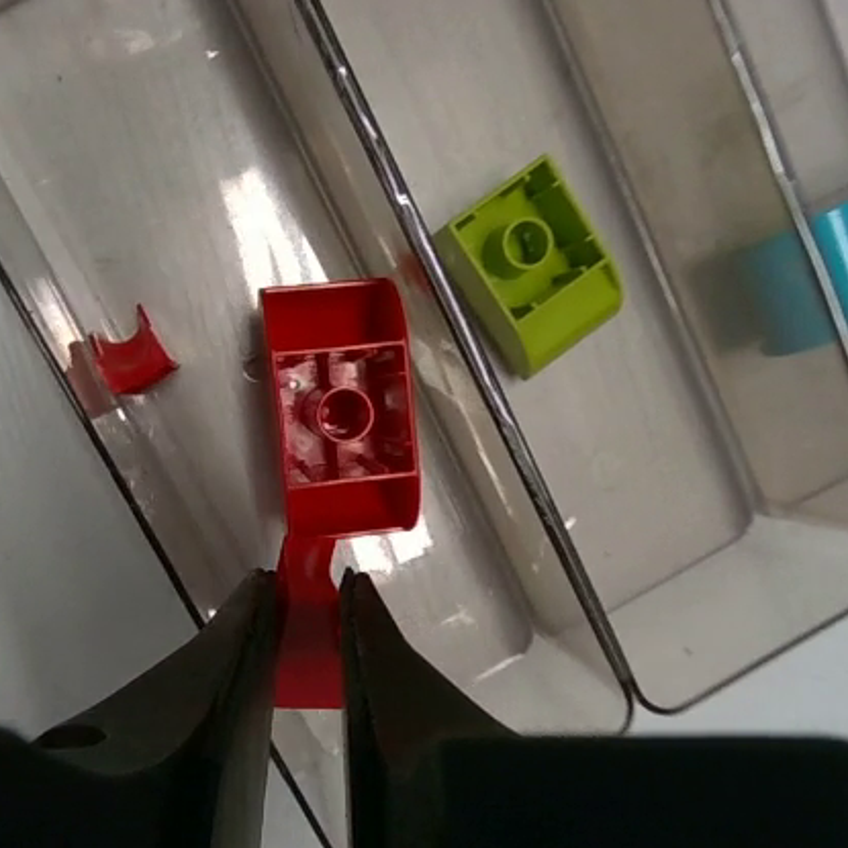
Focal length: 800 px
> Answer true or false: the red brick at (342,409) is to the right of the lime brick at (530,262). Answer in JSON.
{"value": "false"}
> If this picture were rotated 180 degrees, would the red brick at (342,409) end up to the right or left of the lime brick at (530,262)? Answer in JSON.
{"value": "right"}
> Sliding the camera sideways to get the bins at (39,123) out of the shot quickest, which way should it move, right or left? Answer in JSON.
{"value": "right"}
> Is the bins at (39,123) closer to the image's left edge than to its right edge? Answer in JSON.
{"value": "yes"}
